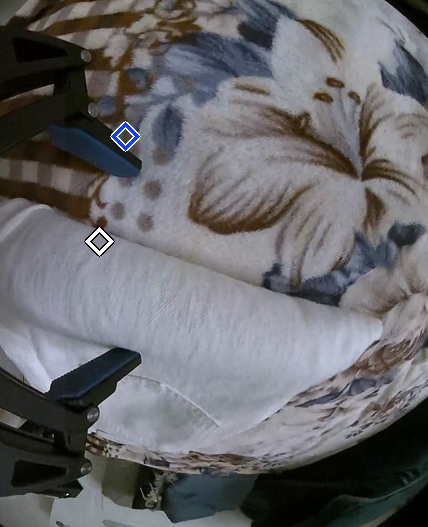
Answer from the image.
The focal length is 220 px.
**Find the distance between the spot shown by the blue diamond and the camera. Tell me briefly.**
The depth is 9.0 cm.

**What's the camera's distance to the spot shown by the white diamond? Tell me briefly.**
10.1 cm or so.

